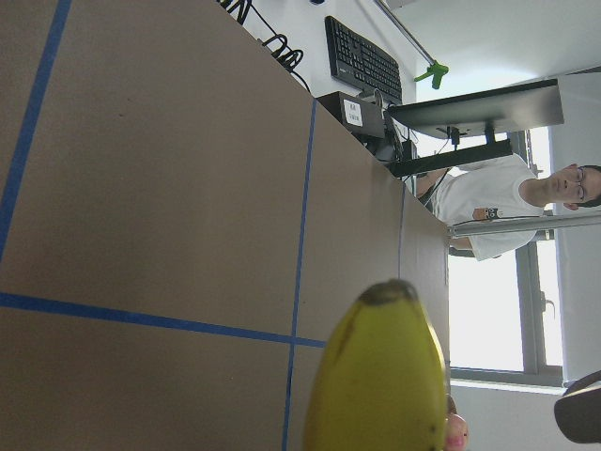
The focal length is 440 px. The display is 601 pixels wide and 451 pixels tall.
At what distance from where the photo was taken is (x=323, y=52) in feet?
3.24

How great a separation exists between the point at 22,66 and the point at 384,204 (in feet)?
2.39

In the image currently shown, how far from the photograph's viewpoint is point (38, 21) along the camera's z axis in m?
0.36

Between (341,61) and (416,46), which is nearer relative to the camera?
(341,61)

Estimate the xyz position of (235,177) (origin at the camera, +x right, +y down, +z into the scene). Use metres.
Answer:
(-0.082, -0.063, 0.548)

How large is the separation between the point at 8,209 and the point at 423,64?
5.022 feet

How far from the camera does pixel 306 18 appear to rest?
0.94 m

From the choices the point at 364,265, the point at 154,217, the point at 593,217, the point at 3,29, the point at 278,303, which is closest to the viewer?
the point at 3,29

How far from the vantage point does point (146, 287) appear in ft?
1.39

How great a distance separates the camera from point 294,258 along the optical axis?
0.64 m

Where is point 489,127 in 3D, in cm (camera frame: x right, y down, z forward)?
(44.7, -23.7, 103.1)

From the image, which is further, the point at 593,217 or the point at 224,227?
the point at 593,217

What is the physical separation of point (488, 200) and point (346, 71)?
1.22 m

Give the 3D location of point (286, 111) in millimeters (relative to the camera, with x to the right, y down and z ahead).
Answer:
(-21, -175, 658)

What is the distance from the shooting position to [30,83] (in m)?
0.35

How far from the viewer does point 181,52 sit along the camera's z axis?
1.609 ft

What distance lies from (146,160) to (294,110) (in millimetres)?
301

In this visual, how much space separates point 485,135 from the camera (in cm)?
108.8

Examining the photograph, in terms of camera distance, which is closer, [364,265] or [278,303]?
[278,303]

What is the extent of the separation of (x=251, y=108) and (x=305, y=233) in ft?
0.67

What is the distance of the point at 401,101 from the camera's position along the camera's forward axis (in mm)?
1333

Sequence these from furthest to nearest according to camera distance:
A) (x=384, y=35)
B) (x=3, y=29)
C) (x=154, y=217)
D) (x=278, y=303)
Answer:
(x=384, y=35)
(x=278, y=303)
(x=154, y=217)
(x=3, y=29)

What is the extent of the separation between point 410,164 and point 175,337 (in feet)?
2.82
